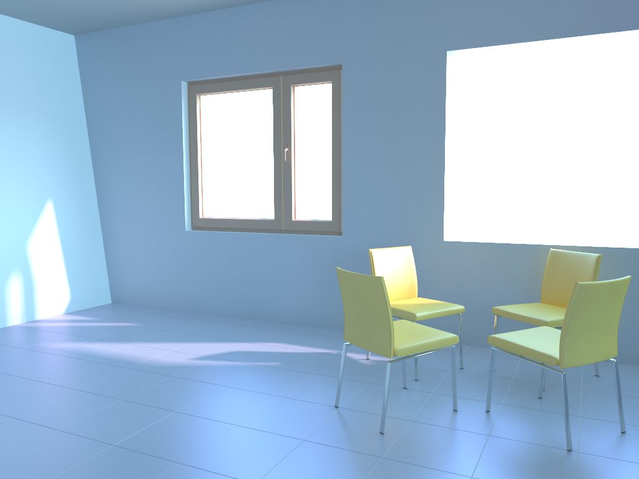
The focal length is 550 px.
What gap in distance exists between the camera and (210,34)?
4.48m

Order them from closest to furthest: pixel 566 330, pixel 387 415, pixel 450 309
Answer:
pixel 566 330 < pixel 387 415 < pixel 450 309

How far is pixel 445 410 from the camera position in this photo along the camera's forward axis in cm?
268

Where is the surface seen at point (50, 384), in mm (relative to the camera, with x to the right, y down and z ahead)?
(-1493, 804, 3068)

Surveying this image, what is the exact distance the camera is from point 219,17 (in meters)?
4.43

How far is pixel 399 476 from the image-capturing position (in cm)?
207

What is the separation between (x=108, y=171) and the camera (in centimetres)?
511

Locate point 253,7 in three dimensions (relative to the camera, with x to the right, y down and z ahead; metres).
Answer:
(-0.51, -1.80, 4.29)

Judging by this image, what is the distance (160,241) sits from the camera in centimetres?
490

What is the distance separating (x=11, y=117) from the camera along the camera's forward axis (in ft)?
14.8

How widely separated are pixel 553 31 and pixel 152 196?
3402 mm

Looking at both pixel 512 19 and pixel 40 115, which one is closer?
pixel 512 19

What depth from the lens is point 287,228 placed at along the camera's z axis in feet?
14.4

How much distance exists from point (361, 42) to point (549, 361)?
2579 millimetres

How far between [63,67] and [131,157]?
3.40 feet

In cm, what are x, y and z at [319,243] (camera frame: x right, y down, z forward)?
(0, 3, 421)

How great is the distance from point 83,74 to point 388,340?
4.18 meters

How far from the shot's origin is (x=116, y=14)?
14.9 feet

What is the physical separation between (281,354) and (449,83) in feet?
7.05

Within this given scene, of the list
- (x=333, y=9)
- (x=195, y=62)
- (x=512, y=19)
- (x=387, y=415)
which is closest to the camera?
(x=387, y=415)

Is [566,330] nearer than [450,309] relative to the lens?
Yes

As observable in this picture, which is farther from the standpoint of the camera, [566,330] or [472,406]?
[472,406]

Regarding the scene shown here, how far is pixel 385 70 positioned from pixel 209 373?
2341 mm
